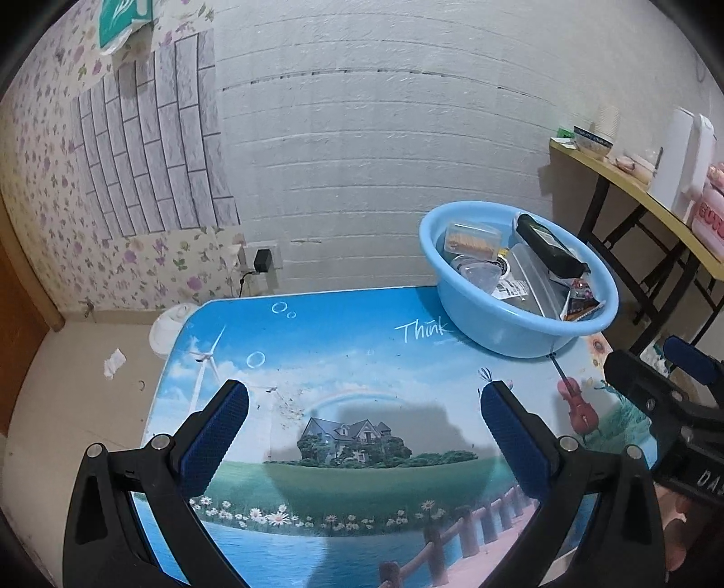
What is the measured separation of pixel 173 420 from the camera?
0.212 meters

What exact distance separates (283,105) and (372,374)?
0.614 meters

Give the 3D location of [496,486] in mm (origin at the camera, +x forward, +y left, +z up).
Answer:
(173, -109, -151)

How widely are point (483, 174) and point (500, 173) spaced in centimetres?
5.3

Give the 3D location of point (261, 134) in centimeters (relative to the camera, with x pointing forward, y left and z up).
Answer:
(55.4, 24.9, 40.8)

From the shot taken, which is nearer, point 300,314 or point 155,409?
point 155,409

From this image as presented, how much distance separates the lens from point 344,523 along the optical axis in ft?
0.519

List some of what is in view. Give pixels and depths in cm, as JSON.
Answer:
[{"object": "wall lines", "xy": [385, 76], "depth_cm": 47.1}]

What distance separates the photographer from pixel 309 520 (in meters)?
0.159

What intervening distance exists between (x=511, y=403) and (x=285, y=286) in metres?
0.870

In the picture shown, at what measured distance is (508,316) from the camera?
19.4 cm

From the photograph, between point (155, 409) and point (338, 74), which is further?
point (338, 74)

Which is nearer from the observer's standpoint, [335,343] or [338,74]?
[335,343]

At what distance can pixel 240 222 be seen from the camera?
72.2 cm

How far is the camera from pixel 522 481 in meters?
0.062

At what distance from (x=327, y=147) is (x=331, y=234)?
0.816 feet

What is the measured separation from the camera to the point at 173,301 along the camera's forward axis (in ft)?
3.034

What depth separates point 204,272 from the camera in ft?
2.745
